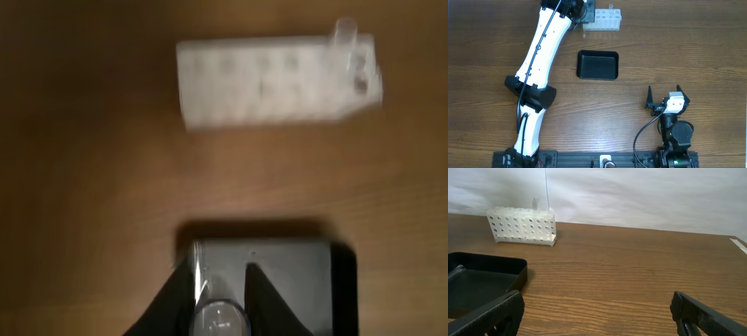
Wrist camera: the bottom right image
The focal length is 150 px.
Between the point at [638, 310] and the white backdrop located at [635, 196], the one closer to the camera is the point at [638, 310].
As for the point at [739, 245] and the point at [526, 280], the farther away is the point at [739, 245].
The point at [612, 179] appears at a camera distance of 54 centimeters.
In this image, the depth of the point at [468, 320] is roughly 6 centimeters.
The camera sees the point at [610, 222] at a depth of 63 centimeters.
